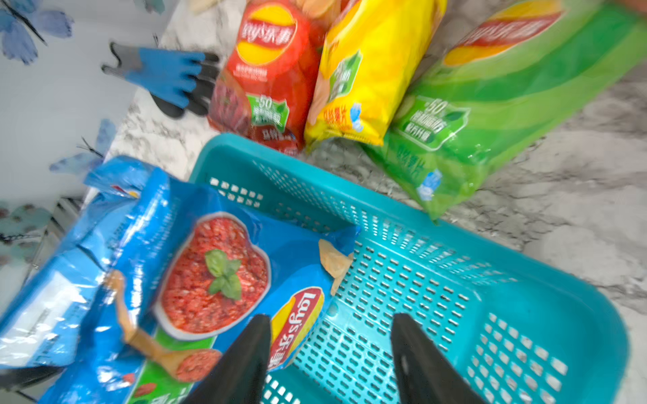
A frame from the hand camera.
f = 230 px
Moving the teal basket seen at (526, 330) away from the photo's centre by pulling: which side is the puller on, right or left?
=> right
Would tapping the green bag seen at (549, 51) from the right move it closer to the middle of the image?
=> yes
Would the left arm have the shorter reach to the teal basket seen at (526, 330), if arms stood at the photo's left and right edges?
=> no
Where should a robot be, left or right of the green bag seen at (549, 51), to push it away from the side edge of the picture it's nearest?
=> right
